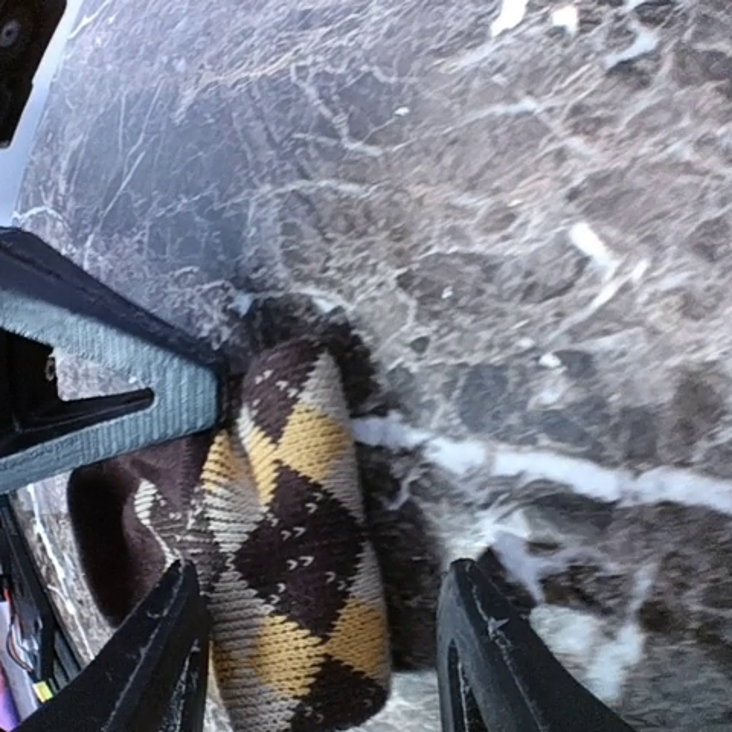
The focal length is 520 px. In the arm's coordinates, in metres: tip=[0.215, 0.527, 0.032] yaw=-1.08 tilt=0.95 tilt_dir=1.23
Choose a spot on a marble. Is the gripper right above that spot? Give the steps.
Marble: pixel (540, 212)
Going straight down, the gripper lands at: (322, 628)
Gap right in the image ≈ 0.044 m
Gap up in the image ≈ 0.076 m
Image right, in the arm's axes = (cos(yaw), sin(yaw)) = (cos(-1.08), sin(-1.08)) = (0.471, -0.882)
Image up, in the arm's axes = (-sin(yaw), cos(yaw)) = (0.882, 0.471)
Move = gap right * image right + gap up * image up = 0.044 * (0.471, -0.882) + 0.076 * (0.882, 0.471) = (0.088, -0.003) m
New position = tip + move = (0.215, 0.527) + (0.088, -0.003) = (0.303, 0.524) m
Length of the move = sqrt(0.088^2 + (-0.003)^2) = 0.088 m
Lined up (within 0.02 m)? 0.088 >= 0.02, so no
